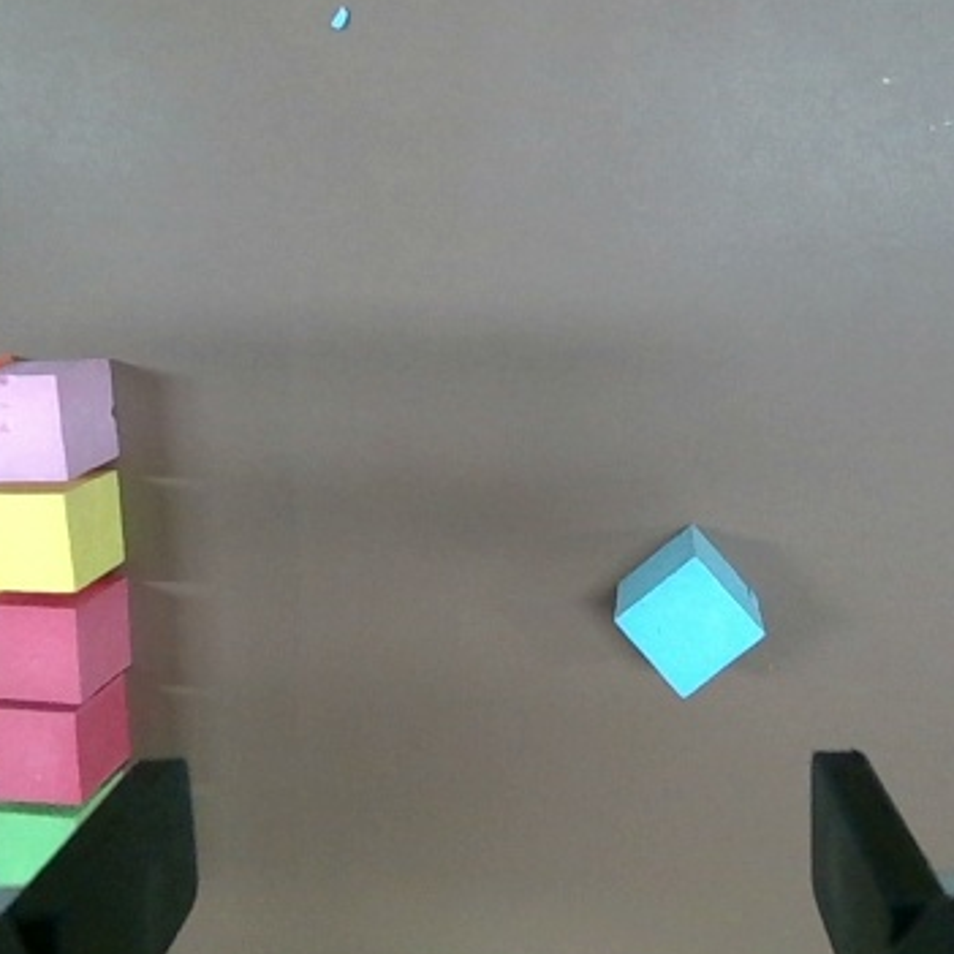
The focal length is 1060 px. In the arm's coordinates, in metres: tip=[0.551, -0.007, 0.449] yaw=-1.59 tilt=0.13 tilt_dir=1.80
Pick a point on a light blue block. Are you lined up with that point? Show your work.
Light blue block: at (686, 604)
Where the gripper would land: (645, 371)
Offset right in the image ≈ 0.024 m
Offset up in the image ≈ -0.118 m
Image right, in the arm's axes = (cos(yaw), sin(yaw)) = (cos(-1.59), sin(-1.59)) = (-0.019, -1.000)
Image up, in the arm's axes = (-sin(yaw), cos(yaw)) = (1.000, -0.019)
Move = offset right * image right + offset up * image up = 0.024 * (-0.019, -1.000) + (-0.118) * (1.000, -0.019) = (-0.118, -0.022) m
Goal = tip + move = (0.551, -0.007) + (-0.118, -0.022) = (0.433, -0.029) m
Length of the move = sqrt((-0.118)^2 + (-0.022)^2) = 0.120 m
Lined up (within 0.02 m)? 0.120 >= 0.02, so no
